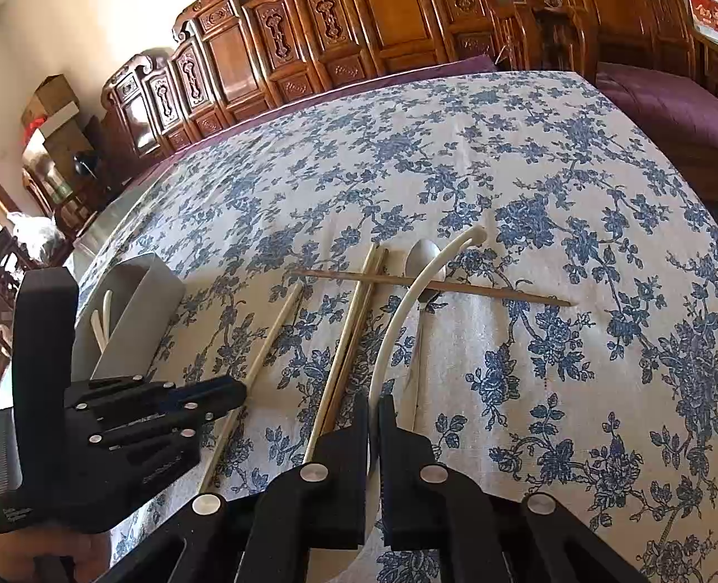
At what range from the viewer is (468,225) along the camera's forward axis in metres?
0.27

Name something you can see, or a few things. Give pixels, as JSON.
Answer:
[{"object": "white rice paddle", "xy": [415, 290]}, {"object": "purple-cushioned bench", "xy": [699, 112]}]

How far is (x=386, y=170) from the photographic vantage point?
36.2 cm

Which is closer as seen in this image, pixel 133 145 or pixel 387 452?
pixel 387 452

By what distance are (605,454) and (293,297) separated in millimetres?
243

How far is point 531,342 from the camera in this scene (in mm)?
185

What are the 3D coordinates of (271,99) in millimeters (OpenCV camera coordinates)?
(-376, -824, 1267)

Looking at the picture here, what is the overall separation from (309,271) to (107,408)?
183 millimetres

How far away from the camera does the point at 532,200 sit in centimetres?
26.2

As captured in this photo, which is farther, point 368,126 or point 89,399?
point 368,126

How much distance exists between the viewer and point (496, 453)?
0.15 metres

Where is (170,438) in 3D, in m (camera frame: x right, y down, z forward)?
(-0.093, 0.069, 0.138)

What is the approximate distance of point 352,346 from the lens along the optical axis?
22.3cm

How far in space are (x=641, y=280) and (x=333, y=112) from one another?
22.29 inches

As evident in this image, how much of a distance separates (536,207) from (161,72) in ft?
6.07

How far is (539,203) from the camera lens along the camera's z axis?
25.8 centimetres

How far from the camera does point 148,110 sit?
4.622ft

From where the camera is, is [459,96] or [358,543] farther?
[459,96]
